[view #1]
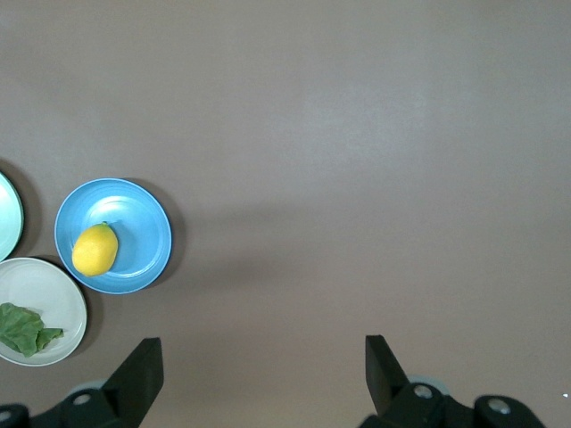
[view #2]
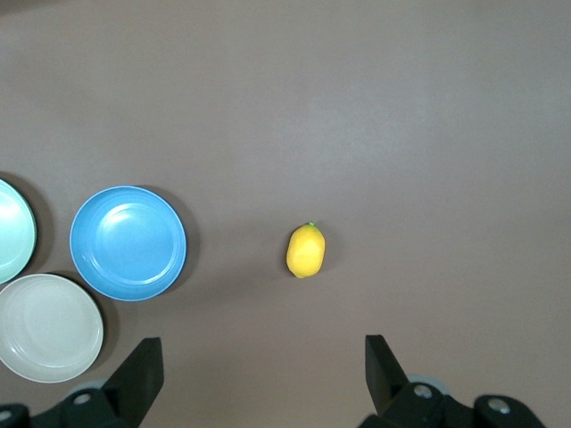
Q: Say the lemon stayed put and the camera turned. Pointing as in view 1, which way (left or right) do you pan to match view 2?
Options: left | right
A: left
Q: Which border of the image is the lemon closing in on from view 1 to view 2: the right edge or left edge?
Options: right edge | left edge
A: right edge
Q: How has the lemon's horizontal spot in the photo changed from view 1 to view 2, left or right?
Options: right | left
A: right
